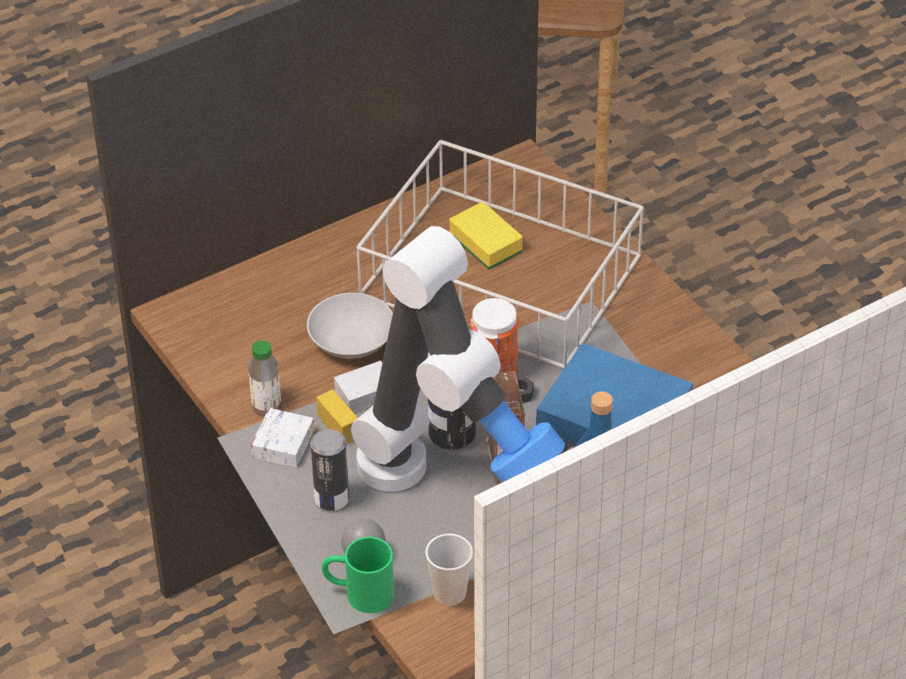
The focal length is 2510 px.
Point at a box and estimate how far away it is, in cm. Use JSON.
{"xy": [282, 437], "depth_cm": 389.0}
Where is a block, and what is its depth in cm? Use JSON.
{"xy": [336, 413], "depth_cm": 390.8}
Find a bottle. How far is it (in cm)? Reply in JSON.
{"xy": [263, 379], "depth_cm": 390.3}
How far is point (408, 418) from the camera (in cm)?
376.5
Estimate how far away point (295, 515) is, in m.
3.82
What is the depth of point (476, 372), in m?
3.51
